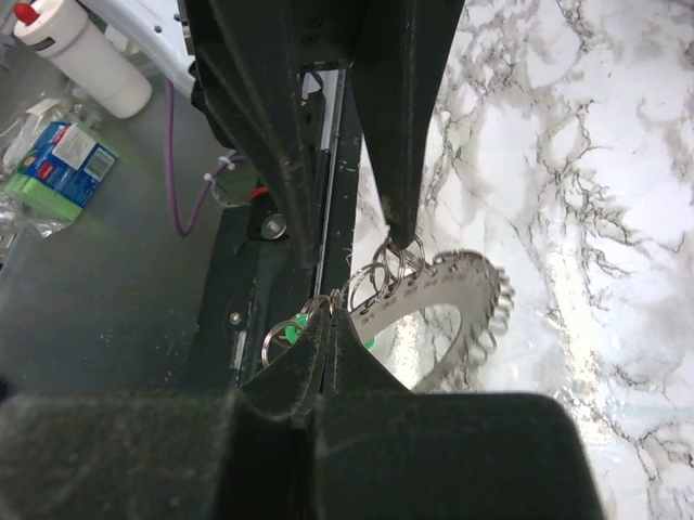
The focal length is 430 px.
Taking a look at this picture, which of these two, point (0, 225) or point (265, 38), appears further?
point (0, 225)

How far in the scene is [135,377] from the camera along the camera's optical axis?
0.429 m

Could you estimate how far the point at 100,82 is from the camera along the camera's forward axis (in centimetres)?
60.8

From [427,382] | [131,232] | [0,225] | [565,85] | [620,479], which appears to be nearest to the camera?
[620,479]

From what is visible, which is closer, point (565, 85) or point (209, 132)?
point (565, 85)

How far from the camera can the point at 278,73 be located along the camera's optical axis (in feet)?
0.365

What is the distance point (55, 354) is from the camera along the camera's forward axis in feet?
1.600

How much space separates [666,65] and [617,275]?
20.7 centimetres

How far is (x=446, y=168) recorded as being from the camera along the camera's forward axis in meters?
0.405

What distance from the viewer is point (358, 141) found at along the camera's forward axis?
1.529ft

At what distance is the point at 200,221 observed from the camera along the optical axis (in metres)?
0.497

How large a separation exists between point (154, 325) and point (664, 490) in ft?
1.465

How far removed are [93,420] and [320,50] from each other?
0.156 meters

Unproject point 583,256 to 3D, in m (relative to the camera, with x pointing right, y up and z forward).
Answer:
(0.178, 0.005, 0.322)

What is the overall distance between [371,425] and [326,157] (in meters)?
0.449

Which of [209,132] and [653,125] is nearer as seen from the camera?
[653,125]

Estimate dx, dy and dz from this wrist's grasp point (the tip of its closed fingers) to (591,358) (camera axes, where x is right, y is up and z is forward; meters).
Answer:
(0.172, -0.046, 0.141)

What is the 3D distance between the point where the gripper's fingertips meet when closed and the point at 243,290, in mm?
294

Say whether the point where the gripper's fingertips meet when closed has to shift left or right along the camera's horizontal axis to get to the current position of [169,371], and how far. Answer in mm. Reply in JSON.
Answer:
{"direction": "left", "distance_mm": 171}

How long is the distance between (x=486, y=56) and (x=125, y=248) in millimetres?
476

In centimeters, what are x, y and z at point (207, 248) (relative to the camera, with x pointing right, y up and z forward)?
(-15.8, 1.5, 47.2)

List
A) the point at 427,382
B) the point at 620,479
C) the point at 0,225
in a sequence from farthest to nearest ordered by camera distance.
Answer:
the point at 0,225, the point at 427,382, the point at 620,479

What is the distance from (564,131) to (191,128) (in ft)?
1.534

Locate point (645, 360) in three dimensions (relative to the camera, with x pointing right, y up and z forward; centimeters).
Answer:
(19.5, -6.5, 27.8)

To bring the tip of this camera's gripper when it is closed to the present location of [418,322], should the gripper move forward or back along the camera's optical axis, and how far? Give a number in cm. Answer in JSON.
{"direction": "forward", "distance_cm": 19.9}

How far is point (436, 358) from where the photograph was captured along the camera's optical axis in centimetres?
33.0

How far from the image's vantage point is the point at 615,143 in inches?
13.88
